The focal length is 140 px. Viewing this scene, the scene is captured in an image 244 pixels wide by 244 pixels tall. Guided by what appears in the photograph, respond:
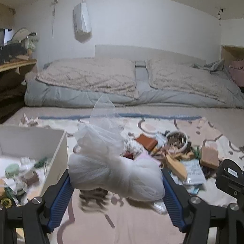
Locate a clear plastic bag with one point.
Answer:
(114, 173)

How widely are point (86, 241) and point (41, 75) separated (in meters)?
0.932

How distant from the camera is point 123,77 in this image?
96.0 centimetres

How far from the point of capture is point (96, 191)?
0.884ft

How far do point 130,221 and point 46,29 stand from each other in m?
1.480

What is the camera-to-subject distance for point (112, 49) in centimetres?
117.5

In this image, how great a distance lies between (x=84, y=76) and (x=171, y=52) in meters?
0.891

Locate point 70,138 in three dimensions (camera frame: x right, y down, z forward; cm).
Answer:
(-19.6, 6.2, 52.1)

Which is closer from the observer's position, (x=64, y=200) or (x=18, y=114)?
(x=64, y=200)

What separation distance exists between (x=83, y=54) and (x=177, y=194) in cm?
132.2

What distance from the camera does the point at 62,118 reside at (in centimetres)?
63.7

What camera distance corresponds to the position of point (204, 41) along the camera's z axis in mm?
1205

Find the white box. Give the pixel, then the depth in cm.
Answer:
(56,159), 27.0 cm

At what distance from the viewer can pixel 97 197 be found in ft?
0.856

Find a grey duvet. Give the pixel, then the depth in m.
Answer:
(128, 83), 0.941 m

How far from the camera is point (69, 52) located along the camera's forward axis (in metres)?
1.131

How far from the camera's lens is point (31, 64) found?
1033 mm

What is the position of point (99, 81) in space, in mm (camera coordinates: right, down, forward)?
(-145, -266, 912)

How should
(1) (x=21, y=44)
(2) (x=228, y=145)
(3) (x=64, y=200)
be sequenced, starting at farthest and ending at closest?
(1) (x=21, y=44), (2) (x=228, y=145), (3) (x=64, y=200)

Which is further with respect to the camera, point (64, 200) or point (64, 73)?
point (64, 73)
